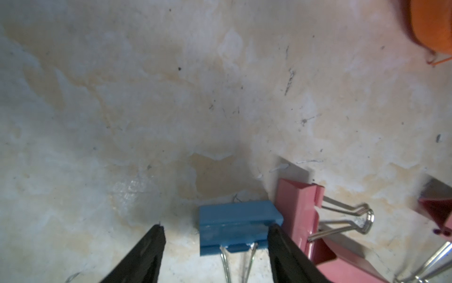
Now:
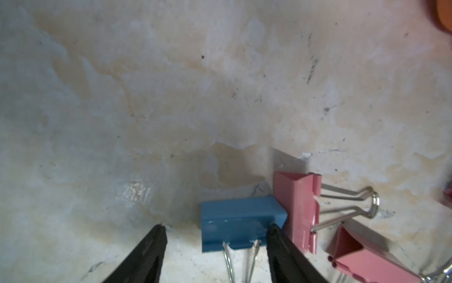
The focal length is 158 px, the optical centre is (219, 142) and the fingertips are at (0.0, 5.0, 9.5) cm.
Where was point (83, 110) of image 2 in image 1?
[57, 122]
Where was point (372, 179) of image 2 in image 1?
[349, 188]
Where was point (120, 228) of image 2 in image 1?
[97, 239]
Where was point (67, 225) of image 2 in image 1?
[42, 236]
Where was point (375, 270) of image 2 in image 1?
[348, 278]
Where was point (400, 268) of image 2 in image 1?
[372, 276]
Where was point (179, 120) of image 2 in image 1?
[156, 131]
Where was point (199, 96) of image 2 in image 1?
[176, 107]
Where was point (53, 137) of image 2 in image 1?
[26, 148]
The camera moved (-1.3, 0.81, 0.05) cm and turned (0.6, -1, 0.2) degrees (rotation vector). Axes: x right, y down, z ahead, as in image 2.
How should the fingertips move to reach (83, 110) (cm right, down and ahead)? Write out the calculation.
In image 1: (57, 122)
Lens distortion: small
With the camera's turn undone = (57, 122) rotated by (-0.6, 1, -0.2) degrees = (63, 125)
Disparity in x = 63 - 83 = -20 px
Pixels from centre = 63 - 219 = -156 px
Depth = (focal length * move right - pixels from centre * move ahead) / disparity = (158 * (-1.3) - (-156) * 0.05) / (-20) = (-205.4 - (-7.8)) / (-20) = -197.6 / (-20) = 9.9 cm
Right of the camera = (x - centre x) * depth / focal length = (83 - 219) * 9.9 / 158 = -8.5 cm
Down from the camera = (y - centre y) * depth / focal length = (110 - 142) * 9.9 / 158 = -2.0 cm
From the fingertips = (right, down, depth) - fingertips = (-8.5, -2.0, 9.9) - (0.0, 5.0, 9.5) = (-8.5, -7.0, 0.4) cm
Would closing now pinch that exact spot? no
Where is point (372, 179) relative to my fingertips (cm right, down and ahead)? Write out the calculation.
In image 1: (349, 188)
Lens distortion: small
With the camera's turn undone = (349, 188) rotated by (-0.6, 1, -0.2) degrees = (354, 190)
Disparity in x = 354 - 372 = -18 px
Pixels from centre = 354 - 219 = 135 px
Depth = (focal length * move right - pixels from centre * move ahead) / disparity = (158 * (-1.3) - 135 * 0.05) / (-18) = (-205.4 - 6.75) / (-18) = -212.15 / (-18) = 11.8 cm
Right of the camera ≈ 11.5 cm
Down from the camera ≈ 2.6 cm
From the fingertips = (right, down, depth) - fingertips = (11.5, 2.6, 11.8) - (0.0, 5.0, 9.5) = (11.5, -2.4, 2.3) cm
Would closing now pinch that exact spot? no
